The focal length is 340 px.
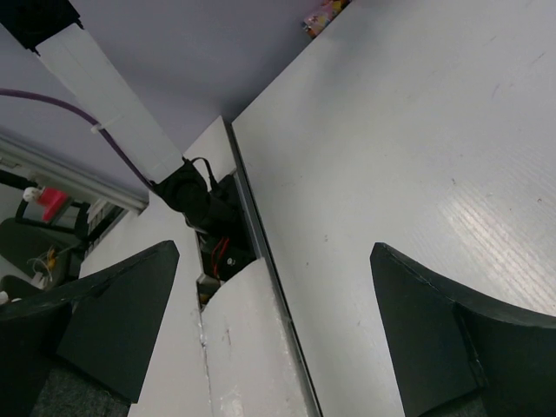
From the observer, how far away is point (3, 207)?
7.102ft

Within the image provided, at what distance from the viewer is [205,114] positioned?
2.439ft

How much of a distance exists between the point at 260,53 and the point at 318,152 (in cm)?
30.7

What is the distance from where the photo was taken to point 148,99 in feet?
2.25

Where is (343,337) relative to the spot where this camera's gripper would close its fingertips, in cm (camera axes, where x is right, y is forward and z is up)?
(6.7, 21.1, -12.0)

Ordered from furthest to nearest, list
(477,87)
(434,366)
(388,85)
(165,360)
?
(165,360)
(388,85)
(477,87)
(434,366)

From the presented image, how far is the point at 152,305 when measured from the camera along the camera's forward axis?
0.12 metres

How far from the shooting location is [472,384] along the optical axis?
0.07 m

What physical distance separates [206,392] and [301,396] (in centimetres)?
16.6

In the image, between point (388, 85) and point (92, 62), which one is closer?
point (92, 62)

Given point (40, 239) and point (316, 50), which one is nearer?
point (316, 50)

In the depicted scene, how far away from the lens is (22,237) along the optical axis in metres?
2.25

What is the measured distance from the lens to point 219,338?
0.47 m

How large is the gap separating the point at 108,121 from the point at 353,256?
32.3 centimetres

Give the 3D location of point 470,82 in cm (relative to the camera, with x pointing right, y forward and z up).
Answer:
(21.2, 38.7, 14.1)

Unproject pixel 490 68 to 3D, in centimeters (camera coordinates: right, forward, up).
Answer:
(23.0, 37.8, 15.5)

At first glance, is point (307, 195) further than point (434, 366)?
Yes

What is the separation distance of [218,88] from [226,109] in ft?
0.17

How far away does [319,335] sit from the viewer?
0.38m

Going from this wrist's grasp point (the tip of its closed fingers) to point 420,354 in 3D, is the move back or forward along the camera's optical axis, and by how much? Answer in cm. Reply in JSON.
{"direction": "back", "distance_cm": 5.5}

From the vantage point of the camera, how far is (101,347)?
0.09 metres

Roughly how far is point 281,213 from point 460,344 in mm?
434

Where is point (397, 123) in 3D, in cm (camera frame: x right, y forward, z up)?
(14.2, 43.2, 10.5)

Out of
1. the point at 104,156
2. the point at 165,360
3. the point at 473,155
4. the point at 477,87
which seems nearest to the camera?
the point at 473,155

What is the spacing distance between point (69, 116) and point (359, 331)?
2.151ft

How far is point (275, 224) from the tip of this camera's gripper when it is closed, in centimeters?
35.3

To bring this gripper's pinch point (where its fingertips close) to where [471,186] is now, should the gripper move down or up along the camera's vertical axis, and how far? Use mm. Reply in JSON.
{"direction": "up", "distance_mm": 39}
